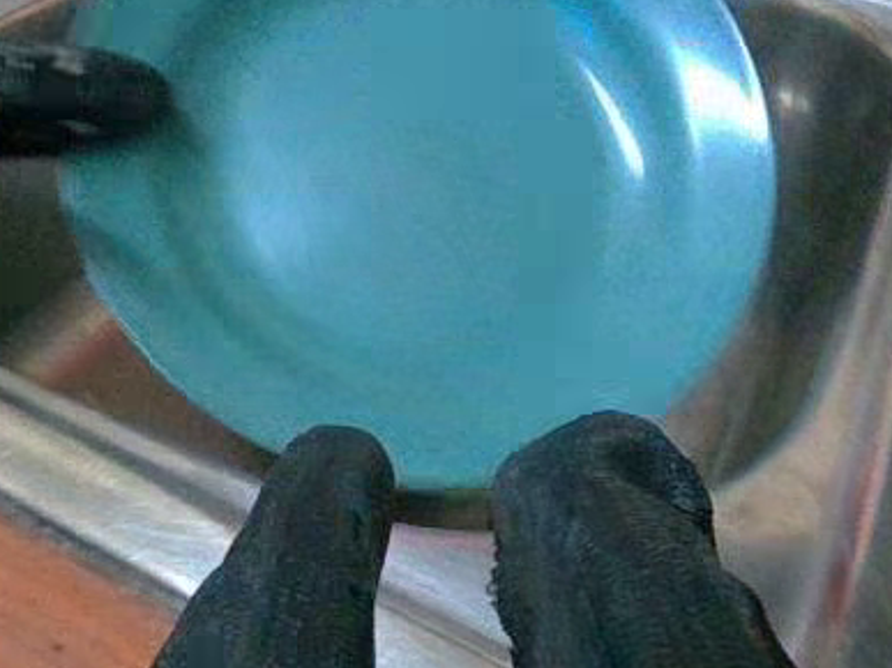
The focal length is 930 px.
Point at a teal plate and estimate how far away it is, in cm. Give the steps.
Pixel: (450, 203)
Edge pixels: (70, 163), (773, 163)
Size in pixels = 773 − 70 = 703 px
Actual size ≈ 22.1 cm
Depth = focal length × actual size / size in pixels = 930 × 22.1 / 703 = 29.2 cm
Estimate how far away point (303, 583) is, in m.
0.071
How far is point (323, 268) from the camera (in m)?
0.296
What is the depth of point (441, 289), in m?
0.295
